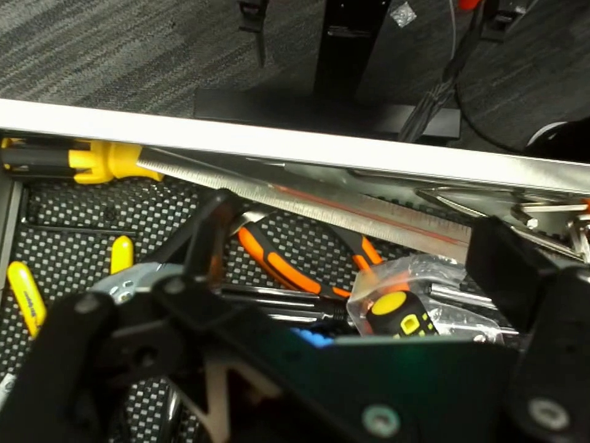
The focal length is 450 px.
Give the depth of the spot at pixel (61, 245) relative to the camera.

341 mm

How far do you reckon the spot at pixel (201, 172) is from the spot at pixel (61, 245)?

122 mm

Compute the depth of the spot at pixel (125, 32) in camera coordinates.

1146 mm

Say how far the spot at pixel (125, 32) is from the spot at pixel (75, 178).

962 mm

